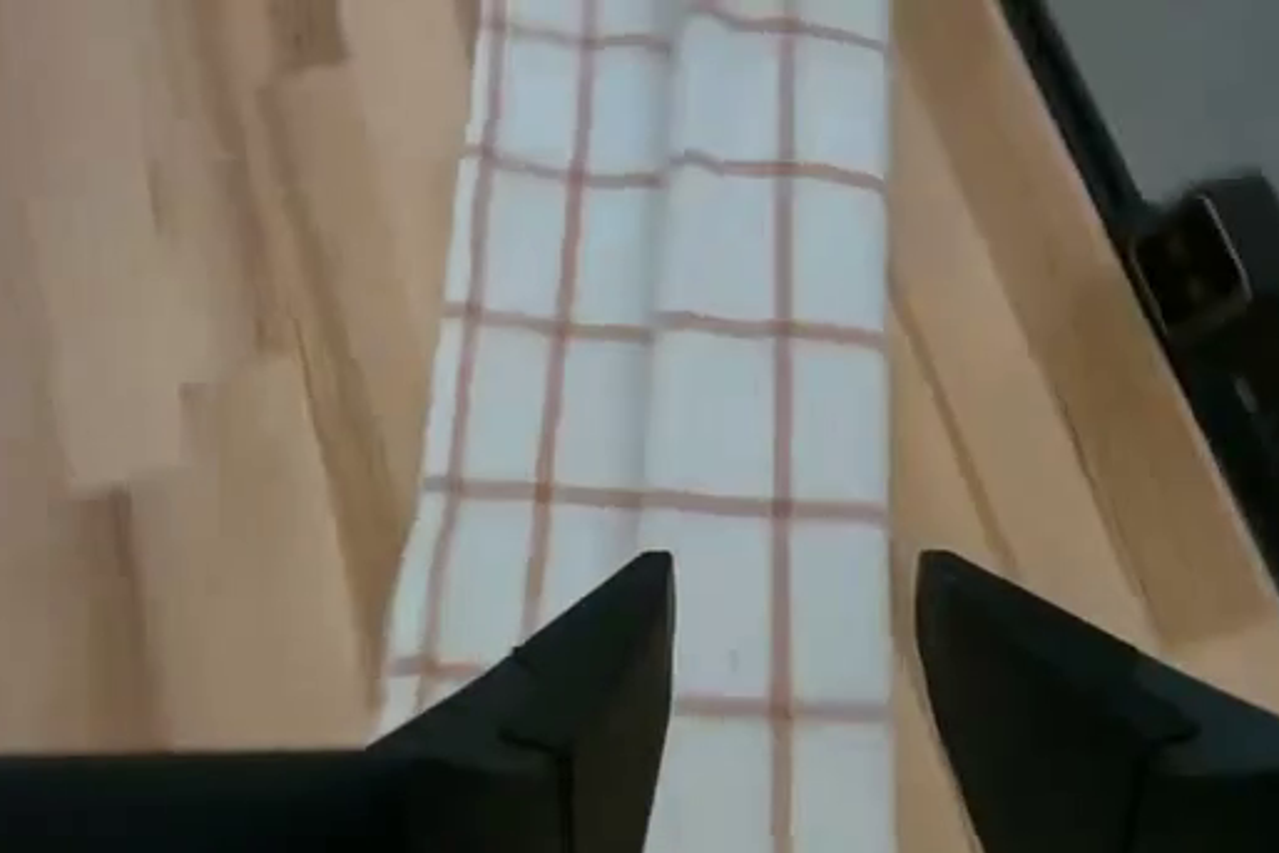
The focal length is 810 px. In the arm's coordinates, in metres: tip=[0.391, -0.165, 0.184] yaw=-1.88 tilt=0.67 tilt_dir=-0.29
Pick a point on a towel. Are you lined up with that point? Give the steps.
Towel: at (727, 374)
Where the gripper would land if lowered straight down: (767, 673)
Error right in the image ~ -0.014 m
Error up in the image ~ 0.111 m
Image right, in the arm's axes = (cos(yaw), sin(yaw)) = (cos(-1.88), sin(-1.88)) = (-0.304, -0.953)
Image up, in the arm's axes = (-sin(yaw), cos(yaw)) = (0.953, -0.304)
Move = error right * image right + error up * image up = -0.014 * (-0.304, -0.953) + 0.111 * (0.953, -0.304) = (0.110, -0.020) m
Target = tip + move = (0.391, -0.165) + (0.110, -0.020) = (0.501, -0.185) m
Length of the move = sqrt(0.110**2 + (-0.020)**2) = 0.112 m
Lined up (within 0.02 m)? 0.112 >= 0.02, so no
